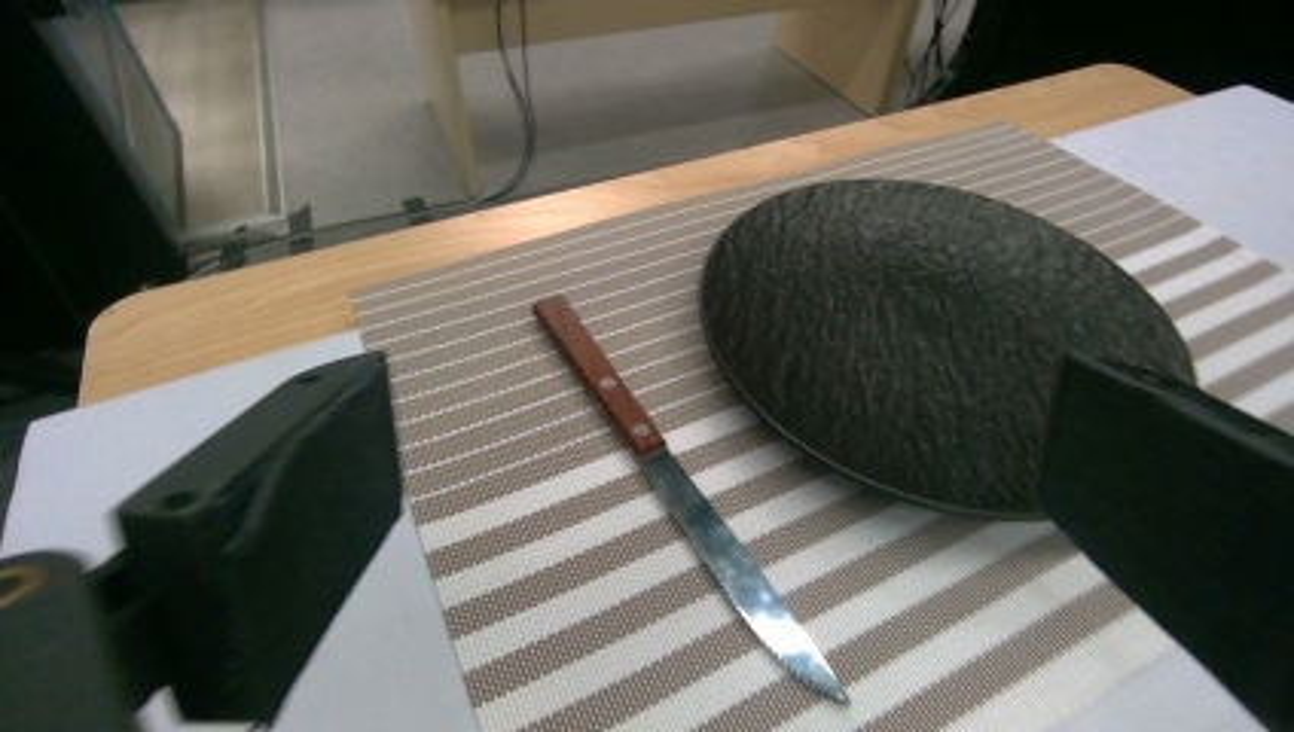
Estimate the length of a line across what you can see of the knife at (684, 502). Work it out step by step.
Real size ≈ 19.6 cm
Endpoints: (540, 304), (825, 696)
Apparent size = √((825 − 540)² + (696 − 304)²) = 485 px
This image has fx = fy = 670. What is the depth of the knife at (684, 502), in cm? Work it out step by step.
Depth = focal length × real size ÷ apparent size = 670 × 19.6 ÷ 485 = 27.1 cm
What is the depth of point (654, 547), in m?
0.238
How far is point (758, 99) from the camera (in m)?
2.029
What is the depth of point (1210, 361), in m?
0.308
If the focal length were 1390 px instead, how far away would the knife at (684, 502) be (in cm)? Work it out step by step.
Depth = focal length × real size ÷ apparent size = 1390 × 19.6 ÷ 485 = 56.2 cm
